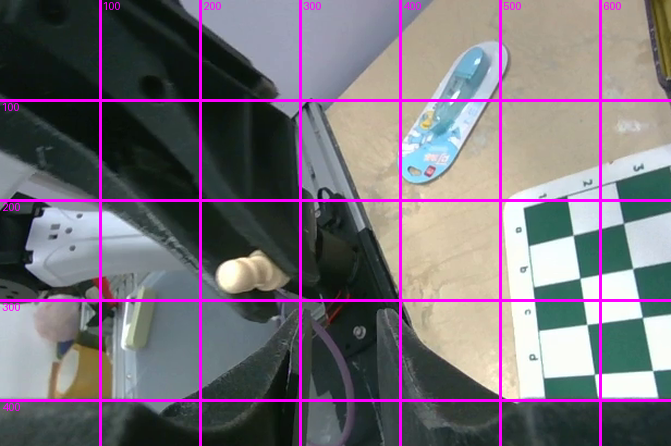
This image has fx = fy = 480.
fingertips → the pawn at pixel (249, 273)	0.035 m.
